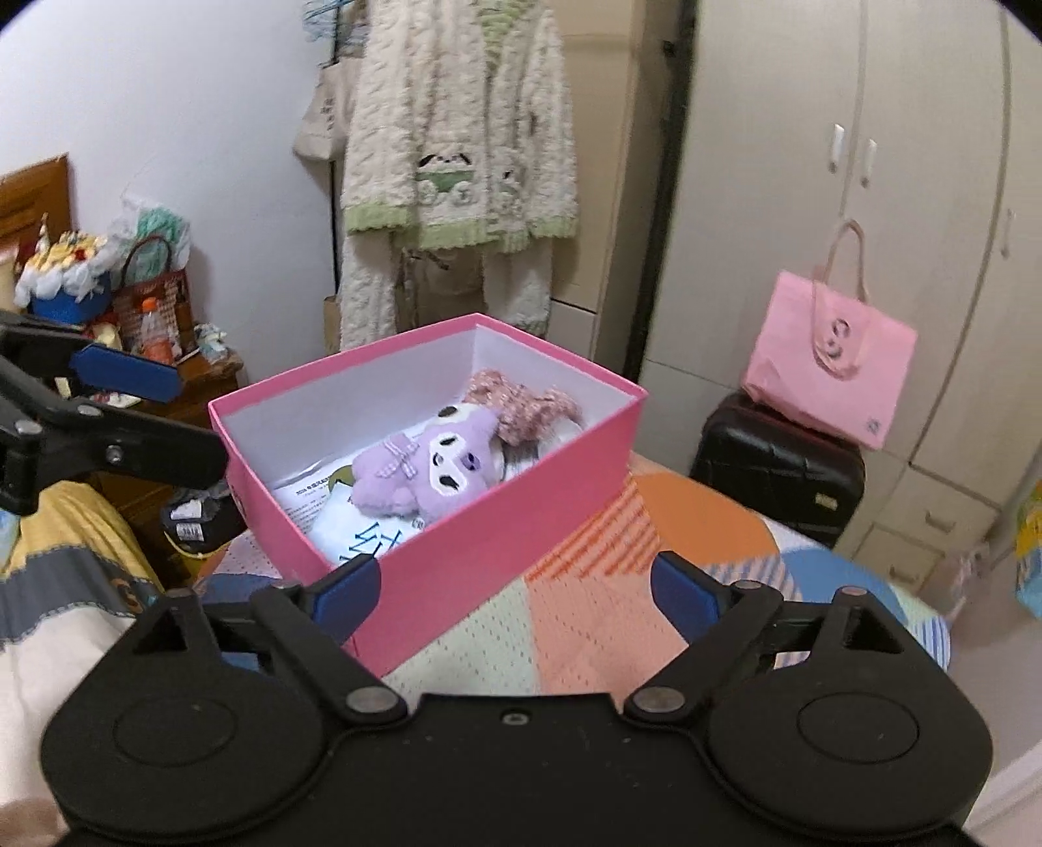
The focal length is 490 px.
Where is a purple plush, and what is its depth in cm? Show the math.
Location: (424, 470)
Edges: (352, 499), (490, 451)
Size in pixels = sqrt((490 - 352)^2 + (499 - 451)^2) = 146 px
True size ≈ 10.3 cm
Depth = focal length * true size / size in pixels = 490 * 10.3 / 146 = 34.6 cm
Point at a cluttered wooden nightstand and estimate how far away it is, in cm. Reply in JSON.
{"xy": [204, 382], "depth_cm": 87.1}
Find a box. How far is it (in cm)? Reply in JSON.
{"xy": [456, 554], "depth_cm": 27.0}
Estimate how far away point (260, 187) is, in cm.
107.7
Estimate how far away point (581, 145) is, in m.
1.014
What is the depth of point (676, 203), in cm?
88.9
